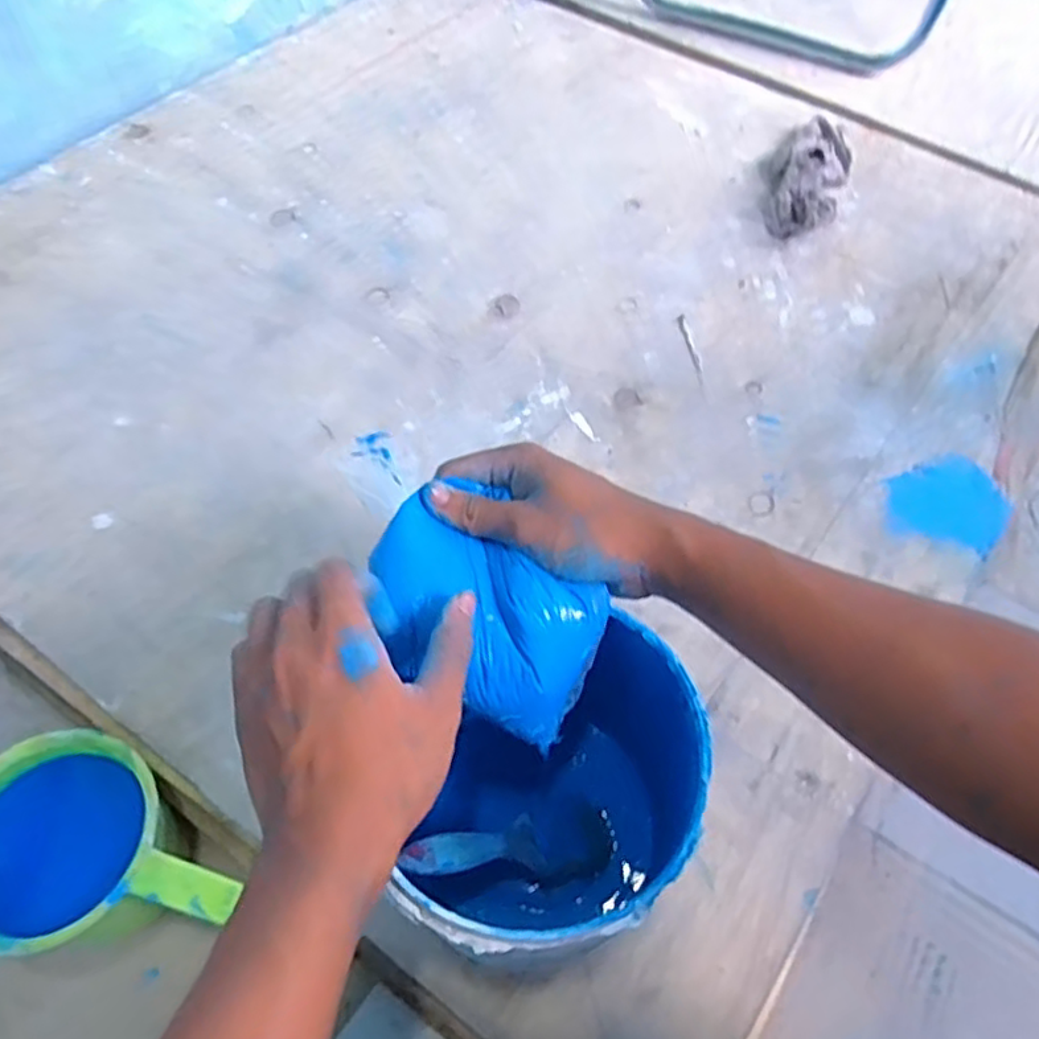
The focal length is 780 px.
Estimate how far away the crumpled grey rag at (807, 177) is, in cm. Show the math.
Opposite edges: (827, 117), (780, 239)
True span ≈ 15.1 cm
Span in pixels = sqrt((827 - 780)^2 + (239 - 117)^2) = 131 px
Distance = focal length * true span / span in pixels = 780 * 15.1 / 131 = 89.9 cm
